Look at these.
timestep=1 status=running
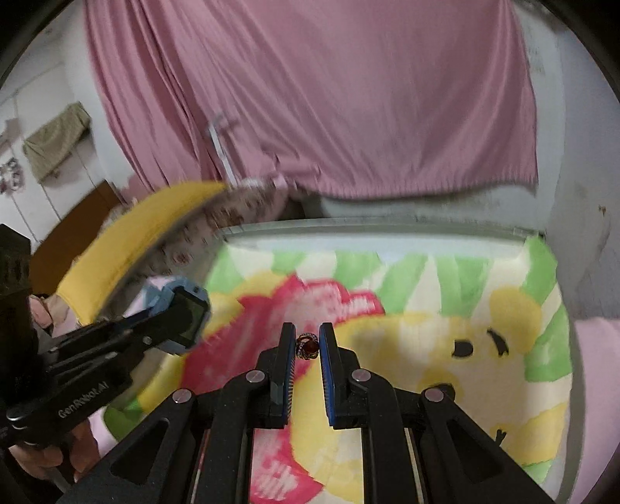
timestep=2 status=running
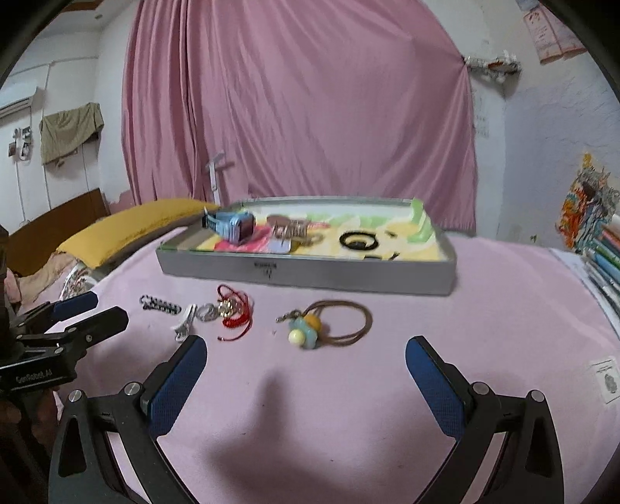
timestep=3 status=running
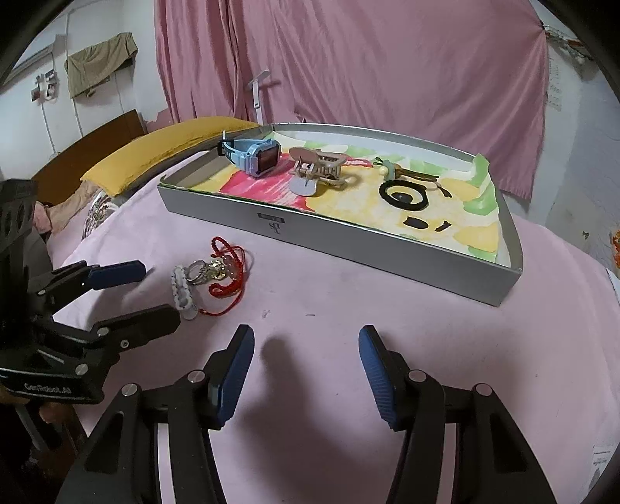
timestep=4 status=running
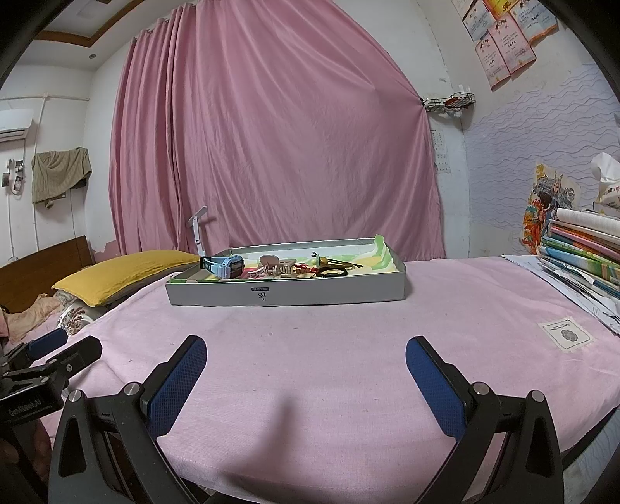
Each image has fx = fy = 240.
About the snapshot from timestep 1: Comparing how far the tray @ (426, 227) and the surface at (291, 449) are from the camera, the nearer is the surface at (291, 449).
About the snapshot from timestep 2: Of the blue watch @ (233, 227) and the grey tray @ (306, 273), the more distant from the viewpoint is the blue watch.
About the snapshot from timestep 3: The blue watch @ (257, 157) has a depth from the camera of 248 mm.
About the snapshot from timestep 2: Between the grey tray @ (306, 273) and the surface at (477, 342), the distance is 164 mm.
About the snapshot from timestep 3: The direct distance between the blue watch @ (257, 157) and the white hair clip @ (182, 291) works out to 174 mm.
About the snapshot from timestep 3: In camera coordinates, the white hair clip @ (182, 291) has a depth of 156 mm.
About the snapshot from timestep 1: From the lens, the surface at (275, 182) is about 972 mm away.
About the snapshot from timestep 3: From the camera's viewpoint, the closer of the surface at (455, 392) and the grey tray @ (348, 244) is the surface at (455, 392).
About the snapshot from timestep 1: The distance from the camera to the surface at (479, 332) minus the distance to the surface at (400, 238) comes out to -71 mm.
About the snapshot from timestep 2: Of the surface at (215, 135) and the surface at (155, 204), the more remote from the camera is the surface at (215, 135).
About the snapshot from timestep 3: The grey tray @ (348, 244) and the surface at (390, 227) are 56 mm apart.
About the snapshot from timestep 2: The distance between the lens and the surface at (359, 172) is 1163 mm.
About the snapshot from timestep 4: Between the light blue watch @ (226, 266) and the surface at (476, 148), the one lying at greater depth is the surface at (476, 148).
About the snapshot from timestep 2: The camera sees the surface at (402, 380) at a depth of 134 mm.
